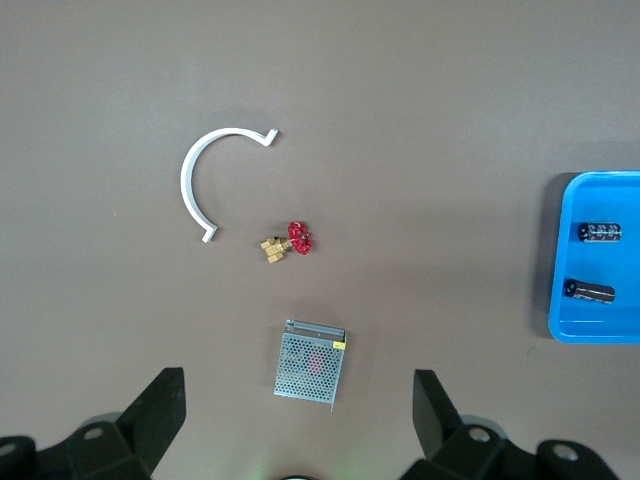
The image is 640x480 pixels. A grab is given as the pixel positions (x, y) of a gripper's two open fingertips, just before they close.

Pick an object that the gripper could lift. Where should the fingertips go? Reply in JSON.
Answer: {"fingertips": [[592, 245], [593, 215]]}

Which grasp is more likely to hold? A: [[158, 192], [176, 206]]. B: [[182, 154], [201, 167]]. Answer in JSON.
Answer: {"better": "B", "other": "misses"}

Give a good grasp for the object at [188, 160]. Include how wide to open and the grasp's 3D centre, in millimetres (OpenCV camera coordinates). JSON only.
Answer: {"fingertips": [[185, 148], [203, 160]], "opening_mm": 31, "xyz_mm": [-194, -135, 582]}

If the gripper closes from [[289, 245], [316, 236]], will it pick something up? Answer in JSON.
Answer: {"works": true}

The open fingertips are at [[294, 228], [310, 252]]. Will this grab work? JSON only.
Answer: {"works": false, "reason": "finger_hits_object"}

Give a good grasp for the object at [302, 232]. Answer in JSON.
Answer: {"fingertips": [[287, 241], [313, 230]]}

